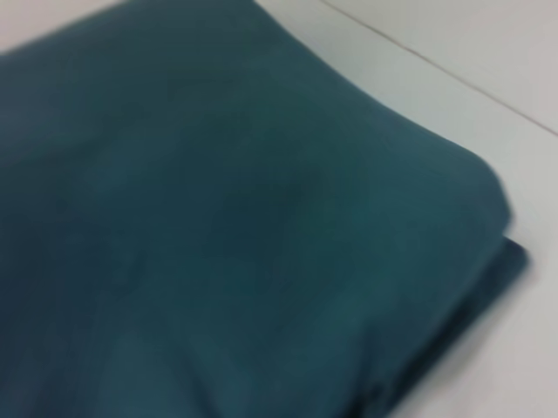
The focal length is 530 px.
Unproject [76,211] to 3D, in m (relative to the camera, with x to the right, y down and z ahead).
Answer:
(-0.100, 0.000, 0.255)

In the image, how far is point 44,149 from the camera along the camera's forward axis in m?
0.274

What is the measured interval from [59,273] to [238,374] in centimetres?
9.2

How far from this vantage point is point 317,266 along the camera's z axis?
248 millimetres

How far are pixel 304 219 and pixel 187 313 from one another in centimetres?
7.3

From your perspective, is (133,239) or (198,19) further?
(198,19)

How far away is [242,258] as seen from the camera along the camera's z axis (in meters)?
0.248

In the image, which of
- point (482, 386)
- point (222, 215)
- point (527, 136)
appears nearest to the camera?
point (482, 386)

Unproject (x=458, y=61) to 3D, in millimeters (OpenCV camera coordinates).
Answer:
(111, -95, 339)

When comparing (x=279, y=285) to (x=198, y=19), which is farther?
(x=198, y=19)

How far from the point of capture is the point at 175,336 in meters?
0.225

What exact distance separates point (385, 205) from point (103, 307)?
0.144 metres

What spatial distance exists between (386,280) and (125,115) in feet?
0.543

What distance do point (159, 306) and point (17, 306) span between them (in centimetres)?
5.9

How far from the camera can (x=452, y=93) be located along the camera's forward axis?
0.323m

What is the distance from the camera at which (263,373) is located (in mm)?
219

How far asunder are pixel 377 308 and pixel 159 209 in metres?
0.114

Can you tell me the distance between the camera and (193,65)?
0.318m

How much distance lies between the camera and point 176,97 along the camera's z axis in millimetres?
302

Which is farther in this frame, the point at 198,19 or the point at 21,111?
the point at 198,19

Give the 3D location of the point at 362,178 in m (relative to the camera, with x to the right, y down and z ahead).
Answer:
(0.041, -0.017, 0.279)

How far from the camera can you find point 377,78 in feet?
1.070

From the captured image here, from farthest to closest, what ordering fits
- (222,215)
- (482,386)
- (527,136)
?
(527,136) > (222,215) > (482,386)
